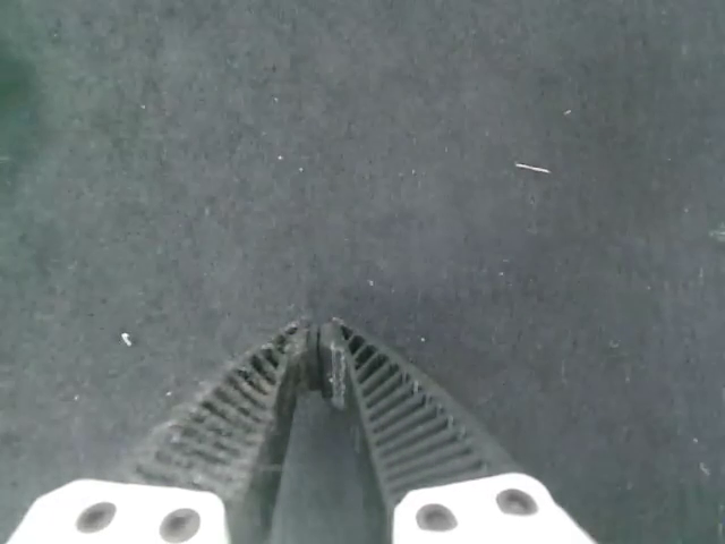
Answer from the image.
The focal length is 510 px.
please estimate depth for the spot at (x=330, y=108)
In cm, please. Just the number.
14.6
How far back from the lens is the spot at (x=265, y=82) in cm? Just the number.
14.5
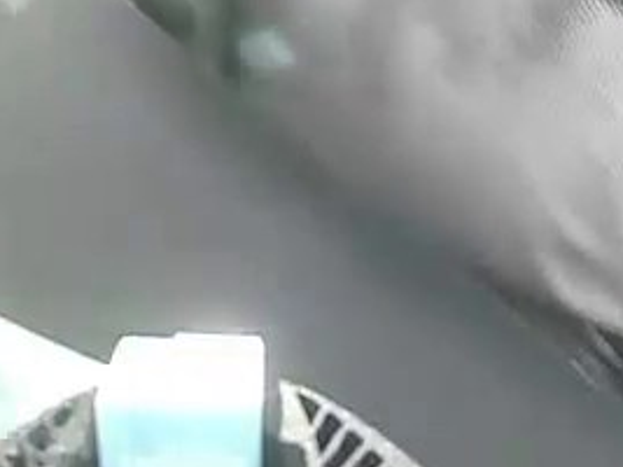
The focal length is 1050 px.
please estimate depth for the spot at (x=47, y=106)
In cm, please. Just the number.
53.2
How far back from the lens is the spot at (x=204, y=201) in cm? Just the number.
51.7
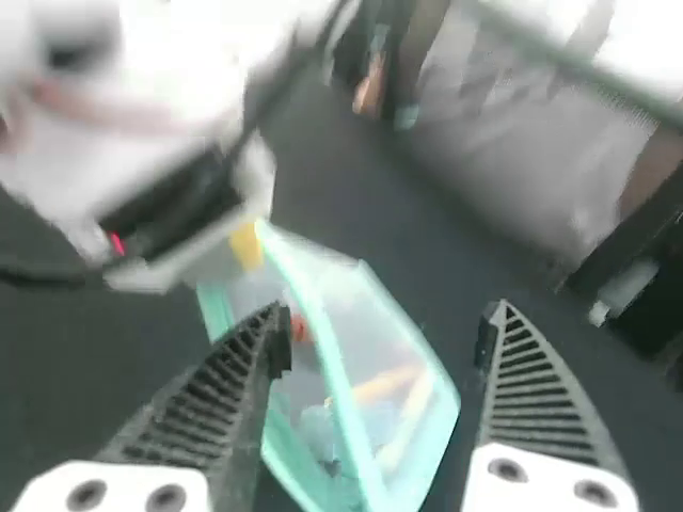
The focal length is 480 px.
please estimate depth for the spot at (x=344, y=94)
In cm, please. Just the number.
60.6
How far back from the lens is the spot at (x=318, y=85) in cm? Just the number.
59.9
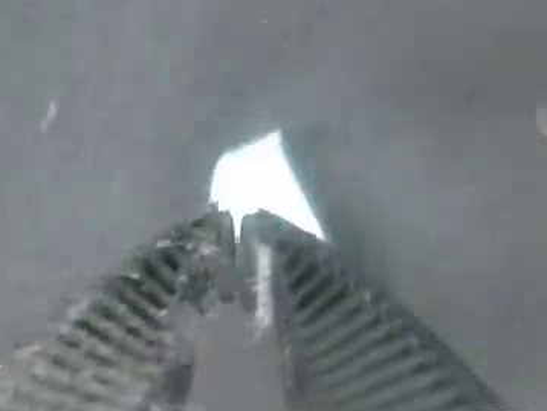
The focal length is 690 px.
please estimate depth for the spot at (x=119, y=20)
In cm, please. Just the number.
15.4
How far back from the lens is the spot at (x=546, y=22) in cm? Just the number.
15.1
